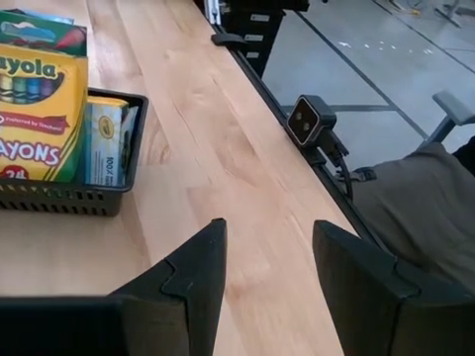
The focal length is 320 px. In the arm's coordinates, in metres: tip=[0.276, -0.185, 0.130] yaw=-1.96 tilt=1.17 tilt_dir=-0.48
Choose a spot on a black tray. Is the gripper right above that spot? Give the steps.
Black tray: at (33, 196)
Going straight down, the gripper lands: below the image
Error right in the image ≈ -0.141 m
Error up in the image ≈ 0.088 m
Image right, in the arm's axes = (cos(yaw), sin(yaw)) = (cos(-1.96), sin(-1.96)) = (-0.379, -0.925)
Image up, in the arm's axes = (-sin(yaw), cos(yaw)) = (0.925, -0.379)
Move = error right × image right + error up × image up = -0.141 × (-0.379, -0.925) + 0.088 × (0.925, -0.379) = (0.135, 0.097) m
Goal = tip + move = (0.276, -0.185) + (0.135, 0.097) = (0.411, -0.088) m
Length of the move = √(0.135² + 0.097²) = 0.166 m
Lined up (within 0.02 m)? 0.166 ≥ 0.02, so no
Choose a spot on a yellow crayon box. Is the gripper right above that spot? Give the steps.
Yellow crayon box: at (13, 109)
Going straight down, the gripper lands: below the image
Error right in the image ≈ -0.150 m
Error up in the image ≈ 0.111 m
Image right, in the arm's axes = (cos(yaw), sin(yaw)) = (cos(-1.96), sin(-1.96)) = (-0.379, -0.925)
Image up, in the arm's axes = (-sin(yaw), cos(yaw)) = (0.925, -0.379)
Move = error right × image right + error up × image up = -0.150 × (-0.379, -0.925) + 0.111 × (0.925, -0.379) = (0.160, 0.097) m
Goal = tip + move = (0.276, -0.185) + (0.160, 0.097) = (0.436, -0.088) m
Length of the move = √(0.160² + 0.097²) = 0.187 m
Lined up (within 0.02 m)? 0.187 ≥ 0.02, so no
